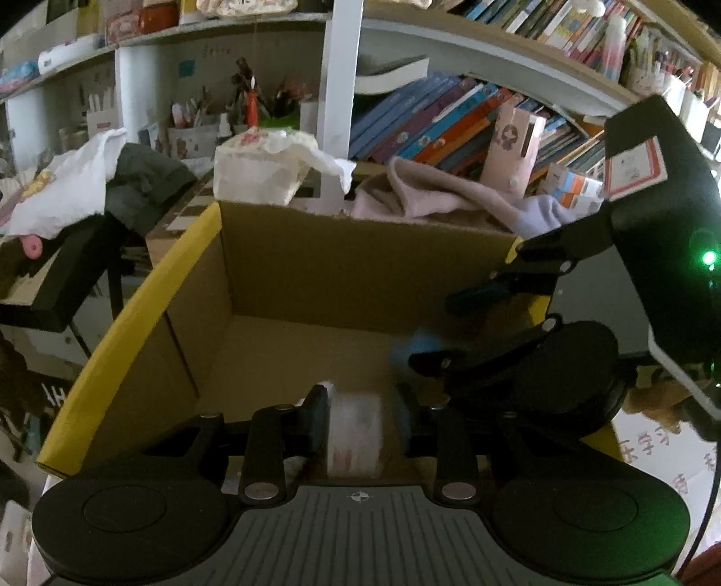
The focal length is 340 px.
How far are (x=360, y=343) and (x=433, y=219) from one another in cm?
28.1

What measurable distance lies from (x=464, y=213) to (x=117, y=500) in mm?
513

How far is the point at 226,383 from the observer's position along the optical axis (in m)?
0.248

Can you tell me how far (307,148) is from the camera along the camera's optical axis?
307 millimetres

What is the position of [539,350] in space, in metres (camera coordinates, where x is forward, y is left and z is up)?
(0.125, -0.074, -0.016)

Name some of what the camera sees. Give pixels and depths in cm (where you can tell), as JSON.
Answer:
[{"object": "white spray bottle", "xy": [354, 432]}, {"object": "cardboard box", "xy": [289, 287], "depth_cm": 27.5}]

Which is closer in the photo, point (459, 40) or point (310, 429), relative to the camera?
point (310, 429)

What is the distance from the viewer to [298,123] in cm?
51.6

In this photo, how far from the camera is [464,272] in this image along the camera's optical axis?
0.819 ft

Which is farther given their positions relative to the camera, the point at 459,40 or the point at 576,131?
the point at 576,131

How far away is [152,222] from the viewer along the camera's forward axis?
0.426 meters

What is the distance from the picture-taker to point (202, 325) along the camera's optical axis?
0.761ft

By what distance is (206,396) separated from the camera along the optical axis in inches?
9.30

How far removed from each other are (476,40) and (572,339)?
59.9 cm

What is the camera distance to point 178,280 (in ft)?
0.612

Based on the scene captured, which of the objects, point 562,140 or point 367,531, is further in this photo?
point 562,140

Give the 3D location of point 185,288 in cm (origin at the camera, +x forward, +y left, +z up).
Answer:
(19.8, 11.5, 1.5)

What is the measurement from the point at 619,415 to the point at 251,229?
388 mm
